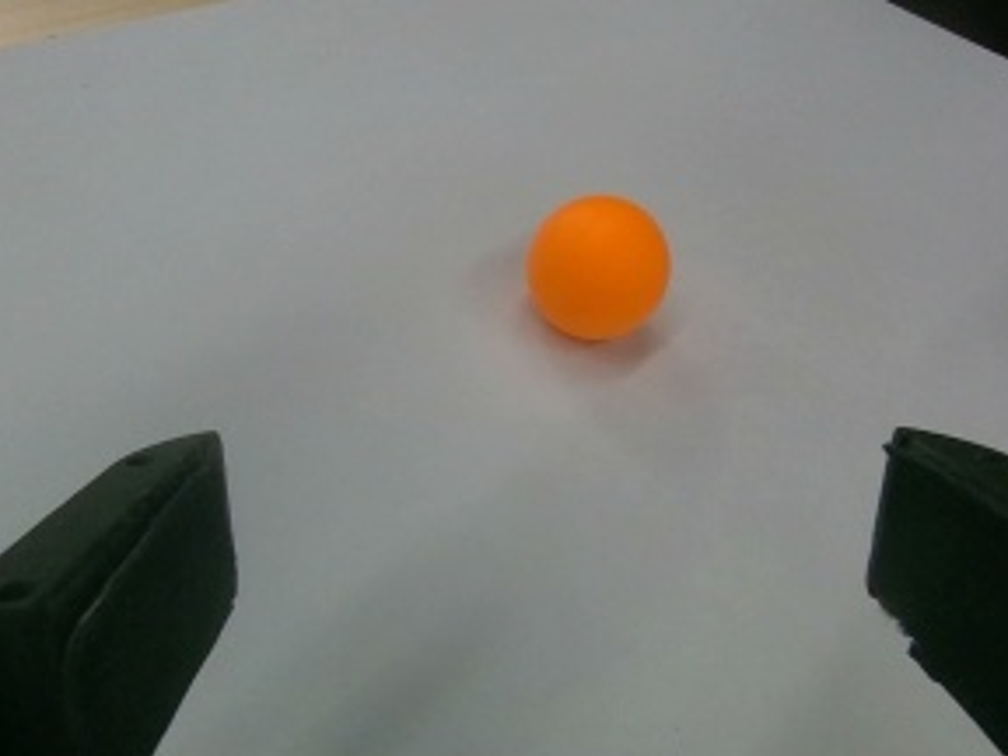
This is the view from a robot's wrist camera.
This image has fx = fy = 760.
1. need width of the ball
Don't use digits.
Four centimetres.
